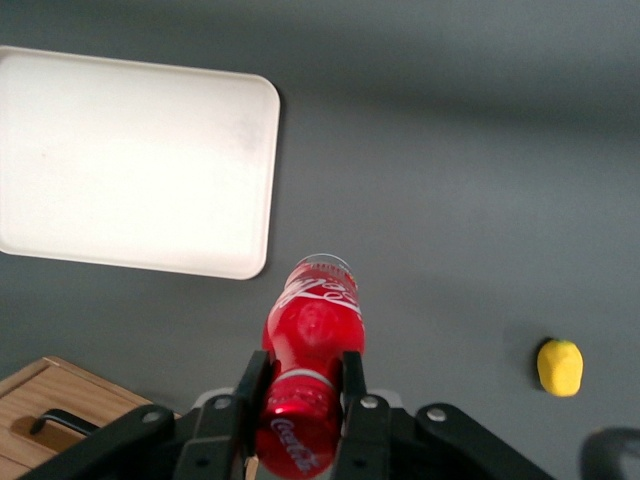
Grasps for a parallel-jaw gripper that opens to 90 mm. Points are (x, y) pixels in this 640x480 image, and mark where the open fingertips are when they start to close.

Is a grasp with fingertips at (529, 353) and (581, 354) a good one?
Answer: Yes

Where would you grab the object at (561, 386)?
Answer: [[525, 359], [585, 351]]

